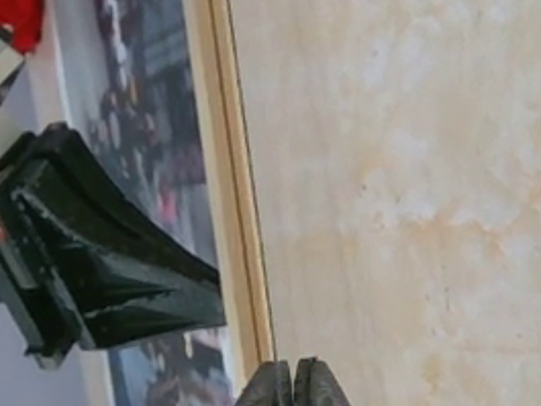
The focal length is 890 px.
What depth does the camera see the spot at (70, 137) at? (Unit: centimeters)
42.2 cm.

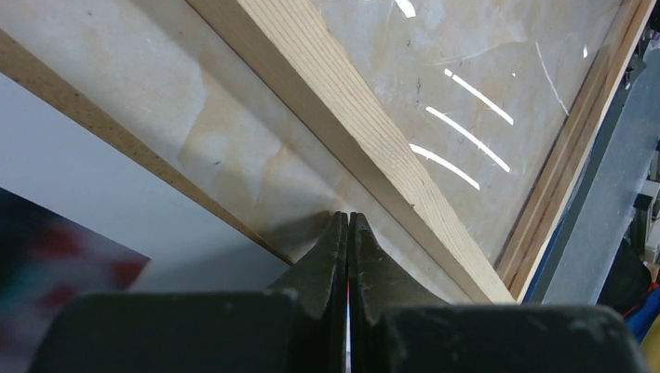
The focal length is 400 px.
What depth does the camera see the spot at (348, 235) at? (Unit: centimeters)
12.4 cm.

